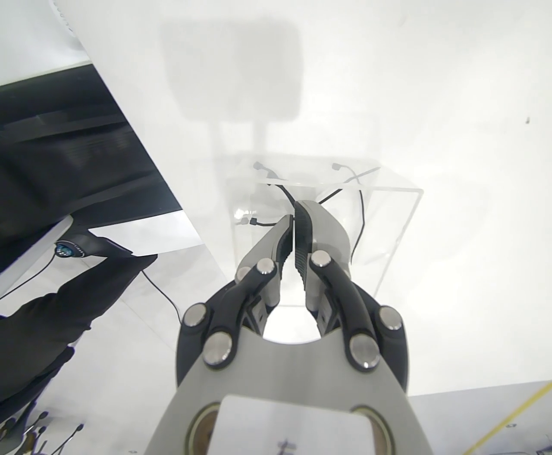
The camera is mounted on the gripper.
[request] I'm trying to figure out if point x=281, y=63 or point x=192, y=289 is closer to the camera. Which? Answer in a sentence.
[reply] I'd say point x=281, y=63.
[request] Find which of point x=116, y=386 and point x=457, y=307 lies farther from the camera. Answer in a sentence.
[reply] The more distant is point x=116, y=386.
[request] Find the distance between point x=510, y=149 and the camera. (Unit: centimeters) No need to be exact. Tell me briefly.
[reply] About 12 cm.
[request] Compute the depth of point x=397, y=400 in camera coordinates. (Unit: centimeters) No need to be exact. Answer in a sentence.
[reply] That's 5 cm.
